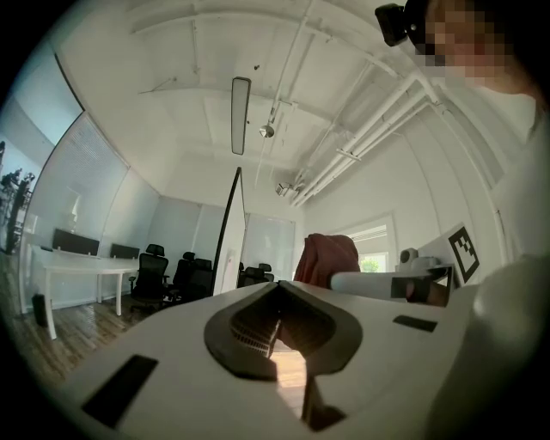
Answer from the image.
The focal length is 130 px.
ok so the point at x=315, y=133 and the point at x=257, y=220, which one is further away from the camera in this shot
A. the point at x=315, y=133
B. the point at x=257, y=220
Answer:
B. the point at x=257, y=220
ok so the point at x=180, y=168 and the point at x=190, y=264, which one is further away from the camera in this shot
A. the point at x=190, y=264
B. the point at x=180, y=168
Answer:
B. the point at x=180, y=168
ok so the point at x=388, y=198 and the point at x=363, y=155, which one is further away from the camera in this shot
A. the point at x=388, y=198
B. the point at x=363, y=155
Answer:
B. the point at x=363, y=155
From the camera, how far is the point at x=247, y=142?
A. 1.49 m
B. 2.63 m
Answer:
B. 2.63 m
dist the point at x=363, y=155 to the point at x=180, y=168?
A. 4.12 m
B. 2.94 m
Answer:
A. 4.12 m
